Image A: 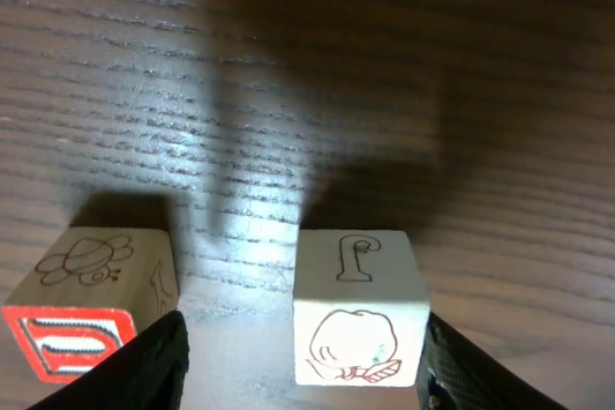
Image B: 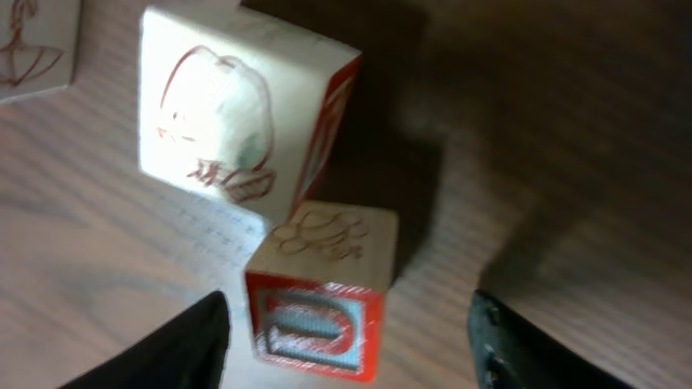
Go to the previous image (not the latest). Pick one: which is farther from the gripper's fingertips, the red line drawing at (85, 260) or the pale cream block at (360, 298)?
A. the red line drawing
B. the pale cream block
A.
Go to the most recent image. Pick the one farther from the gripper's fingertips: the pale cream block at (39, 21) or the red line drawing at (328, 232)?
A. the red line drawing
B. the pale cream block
B.
